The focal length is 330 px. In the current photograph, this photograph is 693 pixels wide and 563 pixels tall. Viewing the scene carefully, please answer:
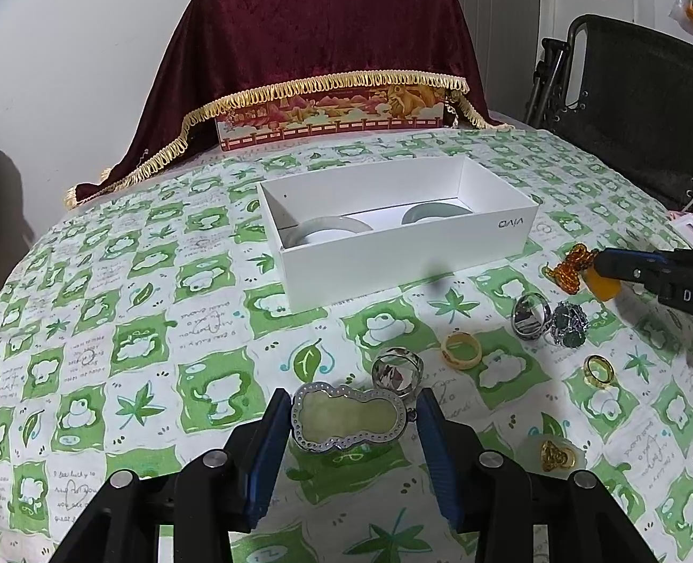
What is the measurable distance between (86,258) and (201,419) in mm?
249

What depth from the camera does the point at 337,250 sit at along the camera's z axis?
0.173 m

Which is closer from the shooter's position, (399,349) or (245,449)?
(245,449)

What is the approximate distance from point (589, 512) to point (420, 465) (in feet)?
0.271

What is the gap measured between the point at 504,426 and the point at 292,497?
0.330ft

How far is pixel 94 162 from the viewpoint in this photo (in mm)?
601

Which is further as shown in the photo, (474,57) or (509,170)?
(474,57)

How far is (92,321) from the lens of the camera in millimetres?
187

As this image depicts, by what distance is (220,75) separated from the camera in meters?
0.411

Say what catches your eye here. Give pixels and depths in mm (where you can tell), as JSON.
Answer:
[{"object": "pale green gourd-shaped pendant", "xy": [348, 418], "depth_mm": 115}, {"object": "decorated box", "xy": [332, 112], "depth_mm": 502}, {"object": "dark-stoned silver brooch", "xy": [570, 323], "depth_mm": 167}, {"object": "yellow ring", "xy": [461, 350]}, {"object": "black folding chair", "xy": [647, 101]}, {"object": "white box", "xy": [396, 229], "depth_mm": 178}]

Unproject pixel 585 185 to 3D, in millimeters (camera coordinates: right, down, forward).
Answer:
(342, -150, 369)

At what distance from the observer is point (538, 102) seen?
69.0 cm

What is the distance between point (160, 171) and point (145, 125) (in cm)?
8.5

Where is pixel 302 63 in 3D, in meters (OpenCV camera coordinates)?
(-0.070, -0.343, 0.429)

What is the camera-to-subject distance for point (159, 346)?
0.551 ft

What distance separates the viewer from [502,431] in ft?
0.418

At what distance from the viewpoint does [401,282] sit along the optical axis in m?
0.207

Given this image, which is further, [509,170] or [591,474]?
[509,170]
